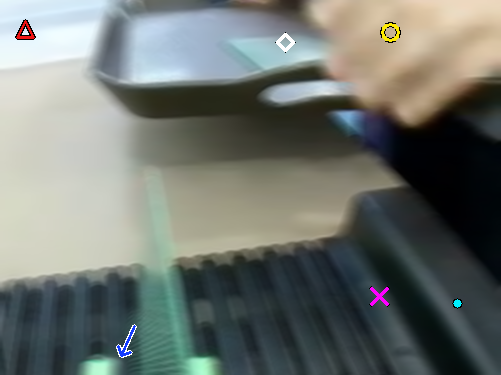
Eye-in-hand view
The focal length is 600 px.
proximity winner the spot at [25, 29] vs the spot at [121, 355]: The spot at [121, 355].
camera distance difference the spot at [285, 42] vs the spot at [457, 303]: 31.0 centimetres.
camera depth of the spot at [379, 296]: 26.3 centimetres.
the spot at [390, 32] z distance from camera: 29.8 centimetres.
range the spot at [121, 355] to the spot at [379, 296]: 11.7 centimetres.
